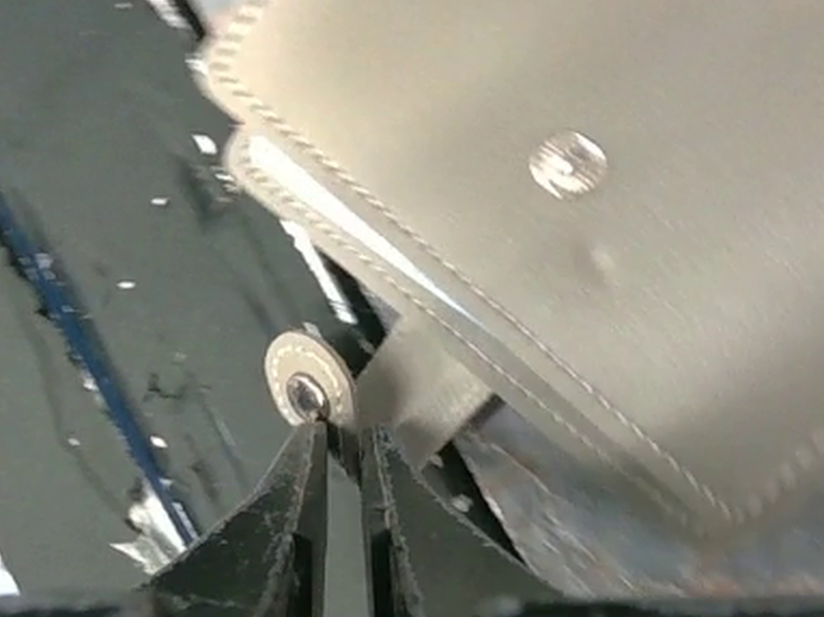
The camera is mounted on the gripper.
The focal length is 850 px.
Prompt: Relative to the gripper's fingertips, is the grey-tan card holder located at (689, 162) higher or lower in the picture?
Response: Higher.

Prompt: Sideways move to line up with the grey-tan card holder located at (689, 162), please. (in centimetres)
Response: Right: 5.1 cm.

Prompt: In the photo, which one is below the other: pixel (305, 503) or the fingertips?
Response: Pixel (305, 503).

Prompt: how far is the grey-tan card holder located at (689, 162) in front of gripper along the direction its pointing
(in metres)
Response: 0.015 m.

